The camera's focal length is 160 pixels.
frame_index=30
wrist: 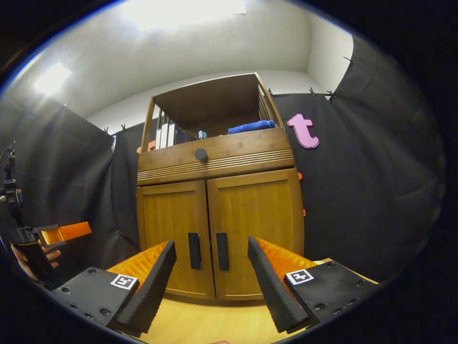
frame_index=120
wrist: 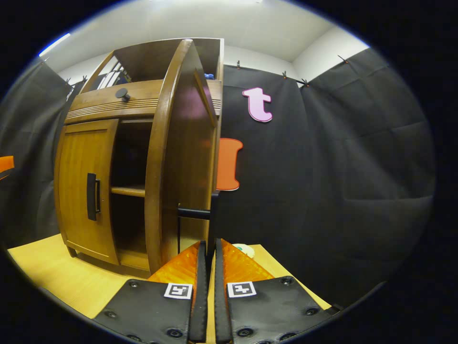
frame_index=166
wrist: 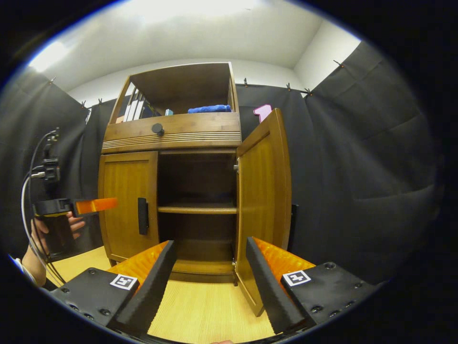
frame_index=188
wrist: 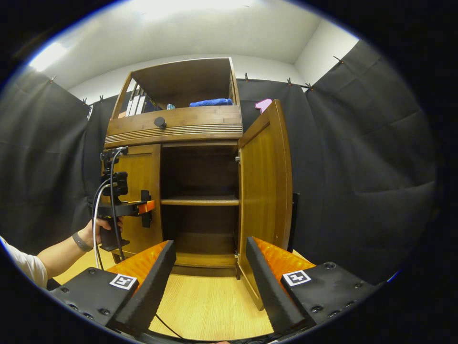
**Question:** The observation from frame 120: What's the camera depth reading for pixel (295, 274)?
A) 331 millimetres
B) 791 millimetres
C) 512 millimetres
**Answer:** B

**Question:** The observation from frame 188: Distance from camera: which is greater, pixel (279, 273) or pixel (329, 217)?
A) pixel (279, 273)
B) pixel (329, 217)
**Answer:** B

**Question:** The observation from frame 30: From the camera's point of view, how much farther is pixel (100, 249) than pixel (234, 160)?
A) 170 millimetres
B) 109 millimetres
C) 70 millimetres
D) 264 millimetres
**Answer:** A

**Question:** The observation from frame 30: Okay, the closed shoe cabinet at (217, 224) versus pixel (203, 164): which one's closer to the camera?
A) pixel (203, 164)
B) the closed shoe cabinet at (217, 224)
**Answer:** B

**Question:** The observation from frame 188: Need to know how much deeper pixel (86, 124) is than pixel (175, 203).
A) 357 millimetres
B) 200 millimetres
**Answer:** A

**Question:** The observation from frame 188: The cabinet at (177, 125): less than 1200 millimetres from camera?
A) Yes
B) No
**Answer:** A

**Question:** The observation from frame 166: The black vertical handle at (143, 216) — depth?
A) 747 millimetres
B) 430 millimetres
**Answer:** B

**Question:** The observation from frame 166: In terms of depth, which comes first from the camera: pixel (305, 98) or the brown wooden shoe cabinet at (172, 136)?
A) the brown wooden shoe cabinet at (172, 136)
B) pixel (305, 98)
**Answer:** A

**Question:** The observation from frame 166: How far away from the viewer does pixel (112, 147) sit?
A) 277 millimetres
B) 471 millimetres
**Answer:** B

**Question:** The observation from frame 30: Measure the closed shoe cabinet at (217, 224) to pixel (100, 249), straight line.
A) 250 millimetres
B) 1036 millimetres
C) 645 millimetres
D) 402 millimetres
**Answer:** B

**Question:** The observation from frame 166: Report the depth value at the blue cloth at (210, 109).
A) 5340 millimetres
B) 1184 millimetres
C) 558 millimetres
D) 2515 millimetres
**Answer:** C

